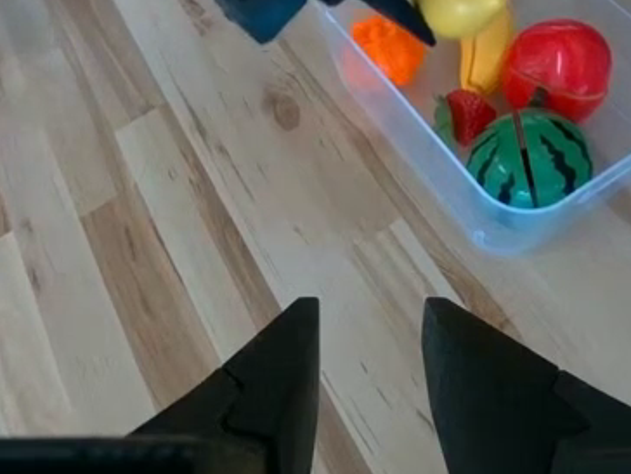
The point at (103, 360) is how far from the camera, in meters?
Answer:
The point at (103, 360) sits about 0.328 m away.
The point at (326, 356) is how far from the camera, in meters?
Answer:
The point at (326, 356) sits about 0.305 m away.
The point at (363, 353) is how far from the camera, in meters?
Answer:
The point at (363, 353) sits about 0.303 m away.
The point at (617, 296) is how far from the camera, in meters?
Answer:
The point at (617, 296) sits about 0.292 m away.
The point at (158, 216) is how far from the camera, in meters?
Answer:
The point at (158, 216) sits about 0.358 m away.
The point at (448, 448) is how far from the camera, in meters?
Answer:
The point at (448, 448) sits about 0.091 m away.
